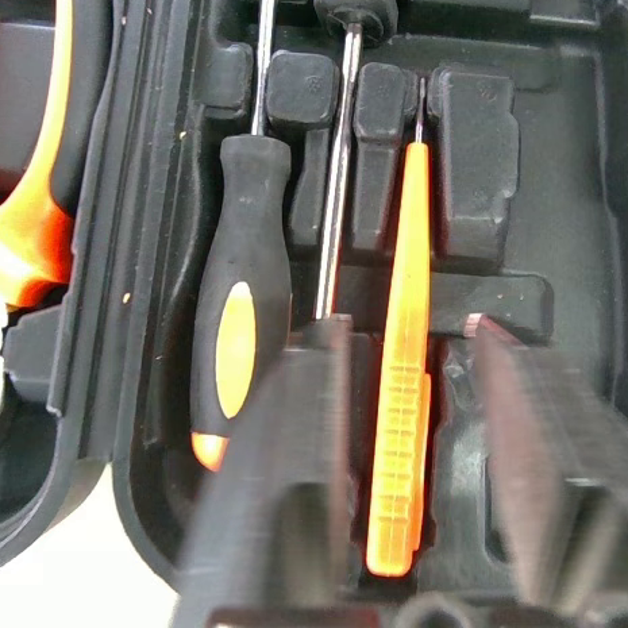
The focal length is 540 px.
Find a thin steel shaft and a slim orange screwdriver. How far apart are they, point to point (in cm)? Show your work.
Thin steel shaft: pixel (342, 149), depth ≈ 13.9 cm
Slim orange screwdriver: pixel (404, 385), depth ≈ 12.3 cm
Difference across the image ≈ 6.1 cm
Depth difference = 13.9 - 12.3 = 1.6 cm
Straight-line distance = √(difference across the image² + depth difference²) = √(6.1² + 1.6²) = 6.3 cm
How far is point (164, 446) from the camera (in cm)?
13.1
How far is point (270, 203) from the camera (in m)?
0.134
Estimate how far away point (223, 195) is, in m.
0.136
